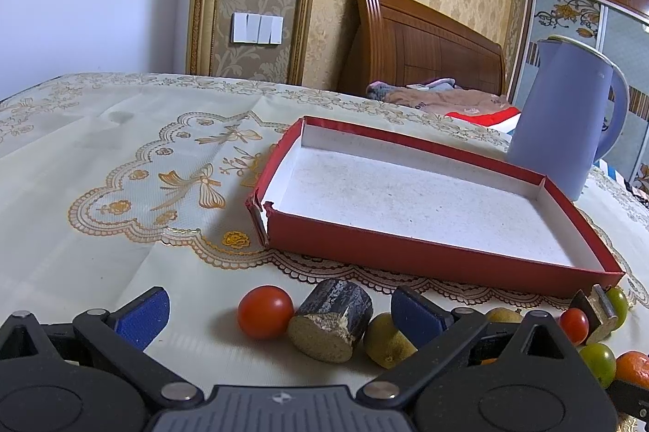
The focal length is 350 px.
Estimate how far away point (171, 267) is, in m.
0.195
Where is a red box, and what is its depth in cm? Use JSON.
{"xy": [344, 192], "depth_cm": 29.8}
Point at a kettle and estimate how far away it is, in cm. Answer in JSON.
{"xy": [559, 138], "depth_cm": 36.6}
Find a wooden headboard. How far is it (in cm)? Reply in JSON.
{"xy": [405, 43], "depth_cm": 126.9}
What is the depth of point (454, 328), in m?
0.082
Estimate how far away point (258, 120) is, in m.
0.430
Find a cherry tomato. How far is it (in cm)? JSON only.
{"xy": [265, 308], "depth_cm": 15.6}
